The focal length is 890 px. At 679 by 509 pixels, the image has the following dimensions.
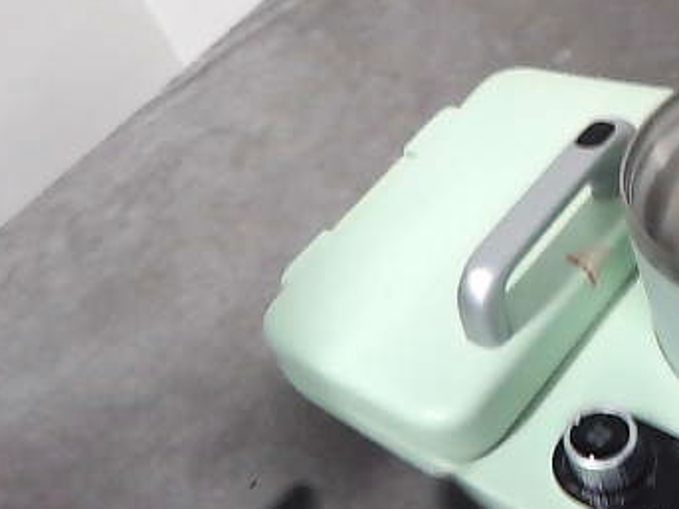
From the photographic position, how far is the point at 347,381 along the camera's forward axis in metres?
0.47

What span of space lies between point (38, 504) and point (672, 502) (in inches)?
16.93

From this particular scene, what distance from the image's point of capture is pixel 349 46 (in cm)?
91.6

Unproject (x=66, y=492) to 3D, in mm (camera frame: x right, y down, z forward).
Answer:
(-187, 164, 615)

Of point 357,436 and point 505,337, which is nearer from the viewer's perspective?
point 505,337

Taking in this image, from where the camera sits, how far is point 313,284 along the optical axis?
528 millimetres

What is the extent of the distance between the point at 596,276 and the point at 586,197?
0.04 meters

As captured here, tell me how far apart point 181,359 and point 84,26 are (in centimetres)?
114.2

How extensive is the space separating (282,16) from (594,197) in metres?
0.64

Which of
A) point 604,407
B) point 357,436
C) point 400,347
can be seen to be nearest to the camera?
point 604,407

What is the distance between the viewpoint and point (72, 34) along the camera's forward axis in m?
1.64

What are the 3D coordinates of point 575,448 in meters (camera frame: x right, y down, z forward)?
(0.106, 0.087, 0.394)

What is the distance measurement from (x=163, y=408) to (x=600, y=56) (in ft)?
1.46

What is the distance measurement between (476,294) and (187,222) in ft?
1.40

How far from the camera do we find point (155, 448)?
610 millimetres

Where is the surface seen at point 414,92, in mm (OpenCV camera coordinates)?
(68, -146, 807)

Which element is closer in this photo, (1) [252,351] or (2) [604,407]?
(2) [604,407]

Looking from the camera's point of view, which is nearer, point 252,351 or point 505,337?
point 505,337

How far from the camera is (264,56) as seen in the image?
970mm

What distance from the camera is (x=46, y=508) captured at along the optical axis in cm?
61.2

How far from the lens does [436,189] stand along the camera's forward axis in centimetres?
54.6

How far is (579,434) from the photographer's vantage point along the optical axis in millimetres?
398

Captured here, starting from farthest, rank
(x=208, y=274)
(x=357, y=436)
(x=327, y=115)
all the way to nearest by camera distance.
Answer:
(x=327, y=115), (x=208, y=274), (x=357, y=436)
